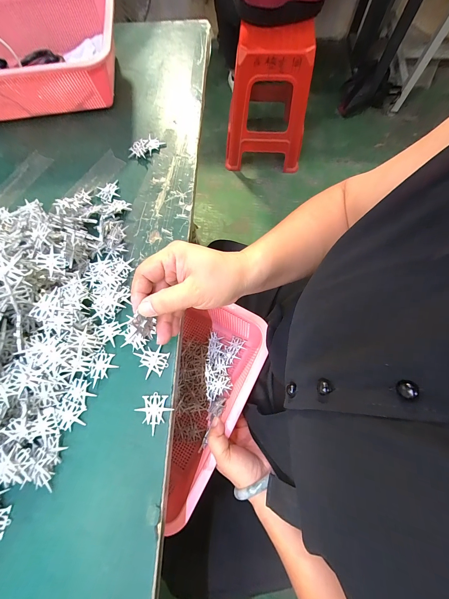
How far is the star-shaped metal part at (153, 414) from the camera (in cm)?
26.7
